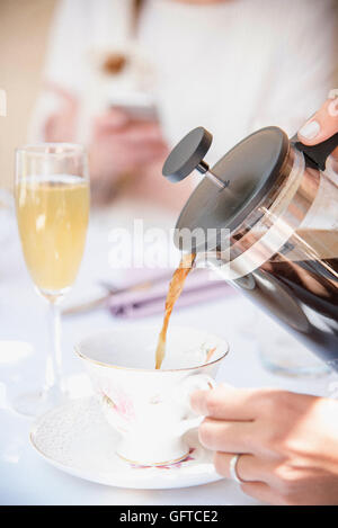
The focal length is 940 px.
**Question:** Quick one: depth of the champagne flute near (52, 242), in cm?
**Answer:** About 73 cm.

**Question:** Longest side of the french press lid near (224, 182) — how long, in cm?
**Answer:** About 10 cm.

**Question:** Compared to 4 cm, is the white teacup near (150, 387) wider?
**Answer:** Yes.

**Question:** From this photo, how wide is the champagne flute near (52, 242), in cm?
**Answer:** About 5 cm.

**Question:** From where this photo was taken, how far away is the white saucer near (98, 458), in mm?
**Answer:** About 576 mm.

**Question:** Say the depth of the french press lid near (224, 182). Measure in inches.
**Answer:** About 24 in.

